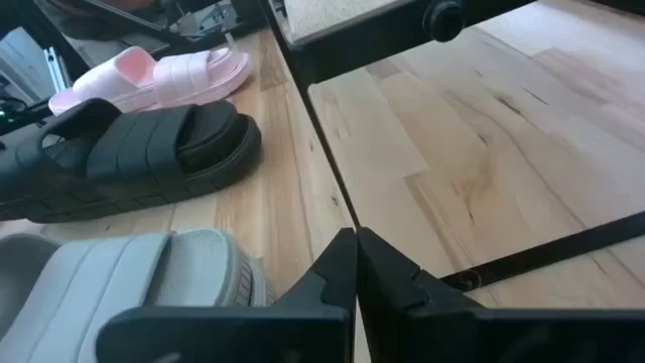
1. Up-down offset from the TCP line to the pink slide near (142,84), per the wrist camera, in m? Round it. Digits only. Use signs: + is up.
0.03
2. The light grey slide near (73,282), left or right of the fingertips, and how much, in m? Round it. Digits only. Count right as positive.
-0.15
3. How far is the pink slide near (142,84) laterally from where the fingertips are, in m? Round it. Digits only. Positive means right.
-0.25
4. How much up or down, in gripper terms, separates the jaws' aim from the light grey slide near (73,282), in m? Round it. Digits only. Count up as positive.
-0.06
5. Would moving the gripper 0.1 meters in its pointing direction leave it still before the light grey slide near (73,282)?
nope
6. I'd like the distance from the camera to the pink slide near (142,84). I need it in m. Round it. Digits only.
0.42
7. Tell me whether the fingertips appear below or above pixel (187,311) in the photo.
above
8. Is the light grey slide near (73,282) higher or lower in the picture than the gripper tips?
lower
